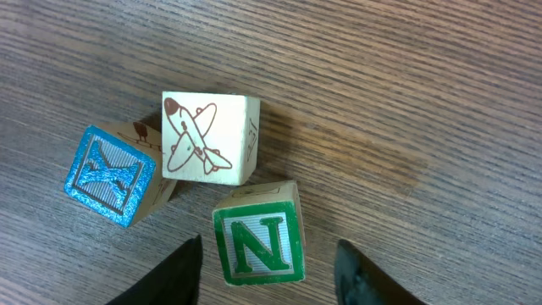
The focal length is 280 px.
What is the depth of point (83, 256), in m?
0.140
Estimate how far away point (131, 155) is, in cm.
9.6
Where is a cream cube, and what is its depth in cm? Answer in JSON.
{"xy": [209, 121], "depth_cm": 9.1}
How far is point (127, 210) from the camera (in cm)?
10.0
